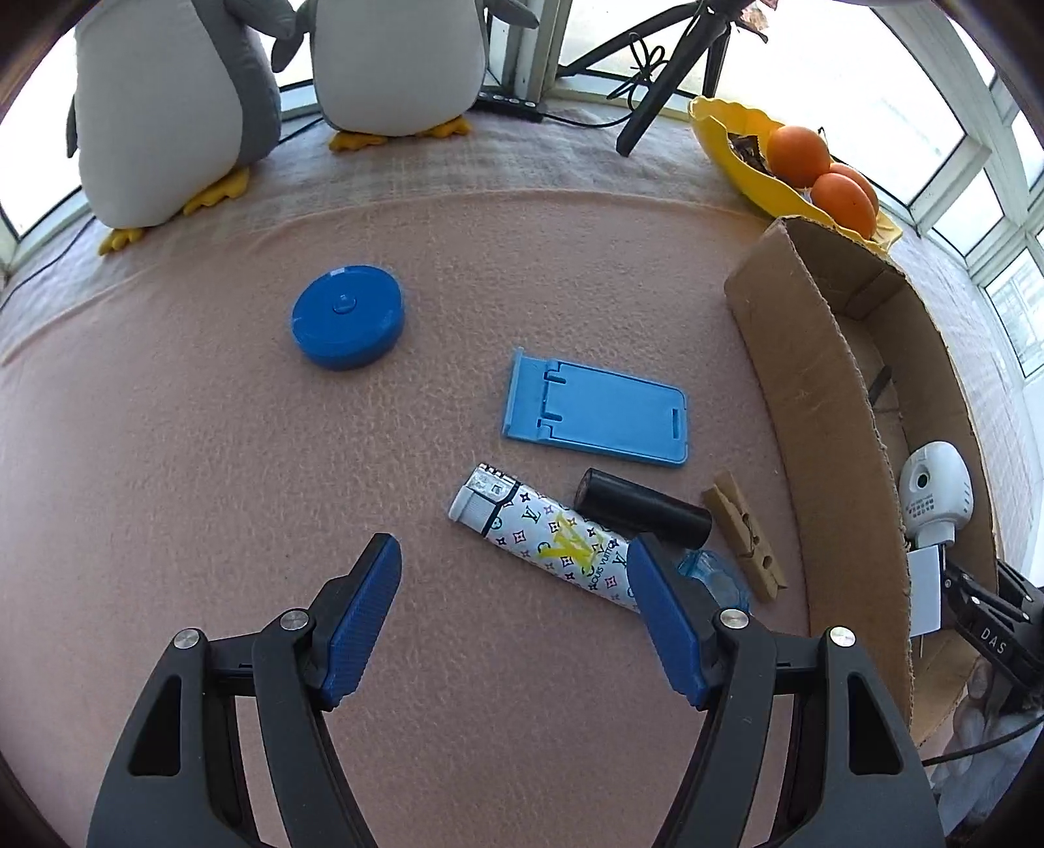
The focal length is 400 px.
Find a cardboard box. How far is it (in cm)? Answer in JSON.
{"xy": [821, 310], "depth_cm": 12.1}
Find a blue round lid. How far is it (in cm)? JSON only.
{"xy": [346, 319], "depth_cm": 14.7}
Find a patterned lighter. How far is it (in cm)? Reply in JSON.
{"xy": [520, 519], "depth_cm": 13.1}
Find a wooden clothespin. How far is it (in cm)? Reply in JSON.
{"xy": [726, 501], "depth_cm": 14.2}
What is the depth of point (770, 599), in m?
0.131
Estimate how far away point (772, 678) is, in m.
0.052
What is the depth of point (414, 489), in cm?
14.0
